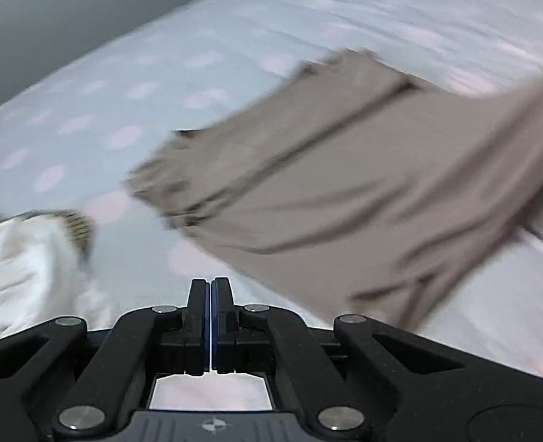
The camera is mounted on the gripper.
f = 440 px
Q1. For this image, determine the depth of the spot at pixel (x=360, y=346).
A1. about 8.7 cm

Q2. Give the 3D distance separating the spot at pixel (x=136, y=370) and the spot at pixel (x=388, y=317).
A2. about 30.9 cm

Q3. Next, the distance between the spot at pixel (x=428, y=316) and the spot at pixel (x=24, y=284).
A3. about 38.3 cm

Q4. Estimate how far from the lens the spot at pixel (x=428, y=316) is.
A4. about 34.9 cm

